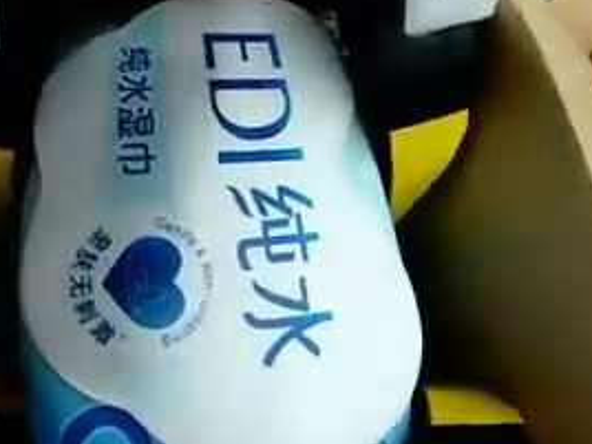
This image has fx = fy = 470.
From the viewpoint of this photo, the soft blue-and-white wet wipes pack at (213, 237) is 7.5 cm away.
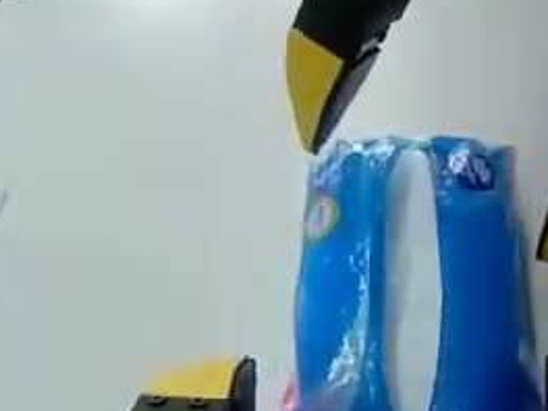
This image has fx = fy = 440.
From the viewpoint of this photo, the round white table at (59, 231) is 28.8 cm away.
